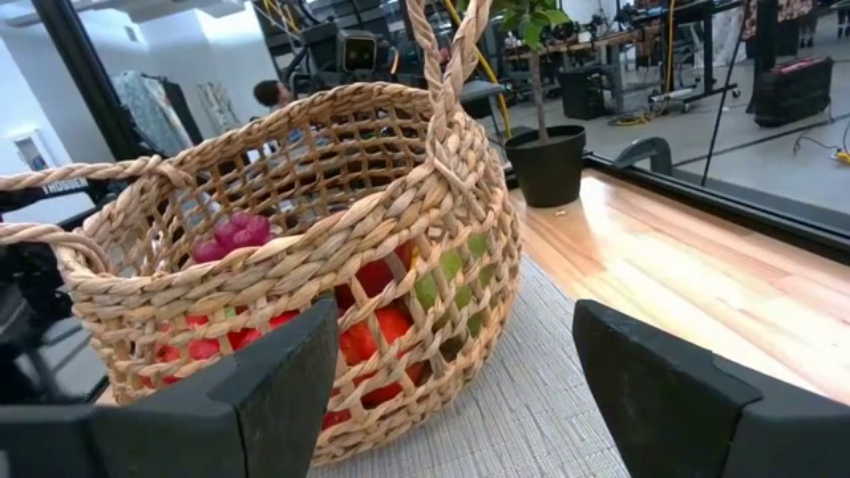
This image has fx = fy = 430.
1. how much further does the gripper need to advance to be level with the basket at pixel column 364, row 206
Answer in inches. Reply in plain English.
The forward offset of the basket at pixel column 364, row 206 from the gripper's fingertips along the approach axis is 4.1 inches.
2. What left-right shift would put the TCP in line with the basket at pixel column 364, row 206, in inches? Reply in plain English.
Measured left/right from the fingertips, the basket at pixel column 364, row 206 sits 1.5 inches left.
